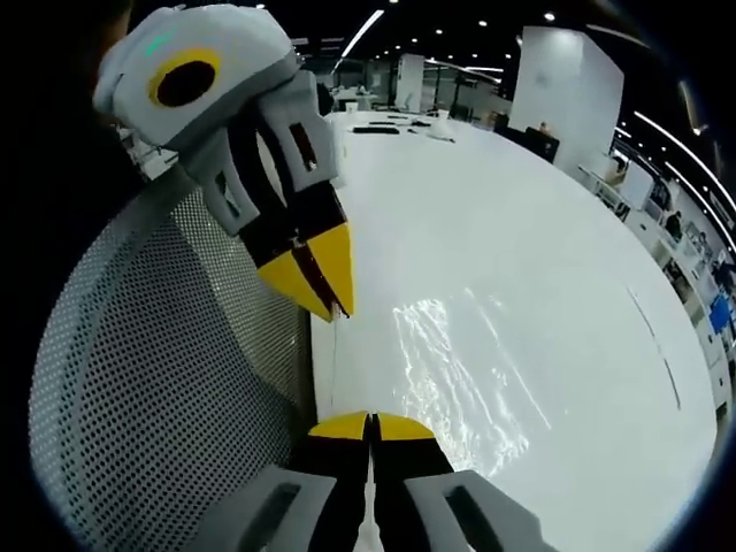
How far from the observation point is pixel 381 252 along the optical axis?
282 millimetres

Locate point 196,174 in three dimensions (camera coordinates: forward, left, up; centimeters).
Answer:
(9.5, 9.4, 6.5)

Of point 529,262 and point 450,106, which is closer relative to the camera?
point 529,262

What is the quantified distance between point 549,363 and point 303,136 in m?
0.276

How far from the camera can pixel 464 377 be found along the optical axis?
0.184 meters

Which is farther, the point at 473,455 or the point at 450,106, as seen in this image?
the point at 450,106

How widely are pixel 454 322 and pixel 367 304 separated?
0.086m

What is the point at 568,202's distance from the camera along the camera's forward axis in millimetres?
517

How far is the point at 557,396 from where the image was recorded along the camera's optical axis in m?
0.166

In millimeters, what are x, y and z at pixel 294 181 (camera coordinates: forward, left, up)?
(102, 35, 53)

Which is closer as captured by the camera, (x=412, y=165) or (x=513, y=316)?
(x=513, y=316)

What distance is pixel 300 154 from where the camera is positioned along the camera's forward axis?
9.8 cm

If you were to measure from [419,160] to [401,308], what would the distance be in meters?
0.474

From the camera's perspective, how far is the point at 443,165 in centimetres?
53.1

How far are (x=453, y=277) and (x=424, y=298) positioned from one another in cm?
5.0

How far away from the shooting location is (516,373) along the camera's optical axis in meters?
0.185

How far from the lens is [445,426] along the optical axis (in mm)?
158

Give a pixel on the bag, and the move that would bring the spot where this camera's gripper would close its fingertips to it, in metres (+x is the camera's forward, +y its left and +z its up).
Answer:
(454, 368), offset (0.062, -0.061, -0.008)
